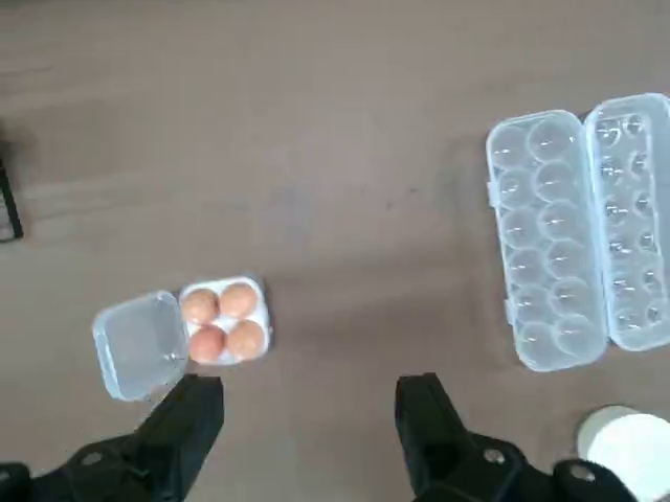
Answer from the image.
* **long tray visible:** true
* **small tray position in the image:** column 225, row 321
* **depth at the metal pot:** not found
